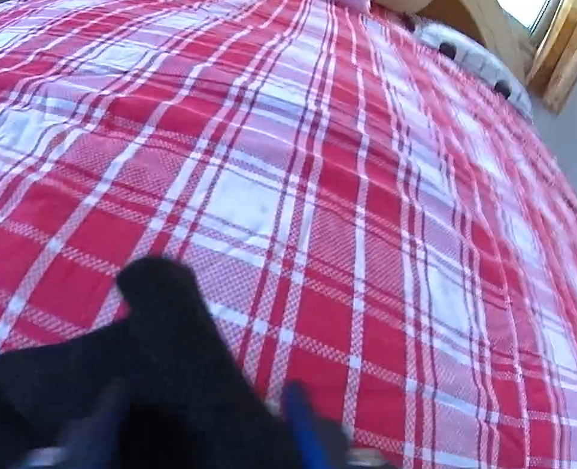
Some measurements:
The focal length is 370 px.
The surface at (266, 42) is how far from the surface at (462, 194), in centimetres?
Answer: 28.4
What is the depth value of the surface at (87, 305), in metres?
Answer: 0.136
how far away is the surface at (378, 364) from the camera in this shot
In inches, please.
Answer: 7.1
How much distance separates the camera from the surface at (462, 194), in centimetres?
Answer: 35.1
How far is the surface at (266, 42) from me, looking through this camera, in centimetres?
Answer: 41.6
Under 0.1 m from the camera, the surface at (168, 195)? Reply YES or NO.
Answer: NO
